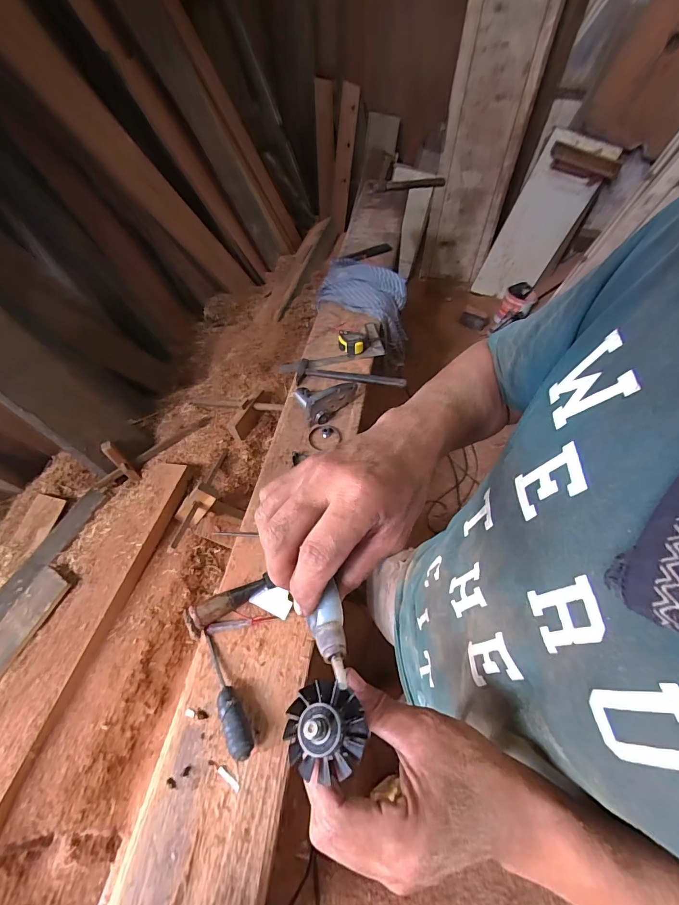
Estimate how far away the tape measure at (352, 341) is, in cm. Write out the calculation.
Edge pixels: (338, 344), (368, 344)
Physical size parallel to the image plane ≈ 8.6 cm
Size in pixels = 368 − 338 = 30 px
Focal length ≈ 380 px
Depth = focal length × physical size ÷ size in pixels = 380 × 8.6 ÷ 30 = 108.9 cm
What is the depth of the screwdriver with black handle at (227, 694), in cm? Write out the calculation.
Edge pixels: (207, 631), (243, 761)
Physical size parallel to the image plane ≈ 21.8 cm
Size in pixels = √((243 − 207)² + (761 − 631)²) = 135 px
Depth = focal length × physical size ÷ size in pixels = 380 × 21.8 ÷ 135 = 61.4 cm
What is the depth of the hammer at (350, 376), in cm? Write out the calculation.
Edge pixels: (295, 372), (405, 379)
Physical size parallel to the image plane ≈ 29.6 cm
Size in pixels = √((405 − 295)² + (379 − 372)²) = 110 px
Depth = focal length × physical size ÷ size in pixels = 380 × 29.6 ÷ 110 = 102.3 cm
